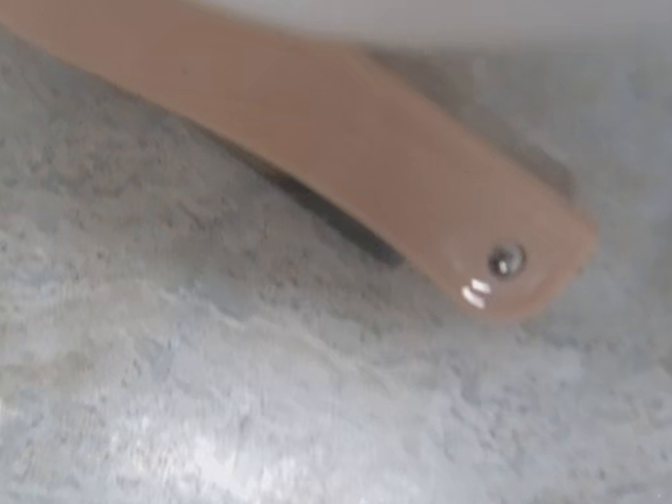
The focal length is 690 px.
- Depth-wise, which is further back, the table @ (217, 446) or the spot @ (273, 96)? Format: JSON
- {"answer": "table"}
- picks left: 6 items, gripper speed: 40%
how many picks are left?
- There are 6 items left to pick.
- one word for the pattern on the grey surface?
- Mottled
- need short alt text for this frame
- A blurry close-up of a pinkish-tan curved strip with a metal pin at one end, over a mottled grey surface.
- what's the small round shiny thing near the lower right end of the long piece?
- It looks like a metal rivet or pin.
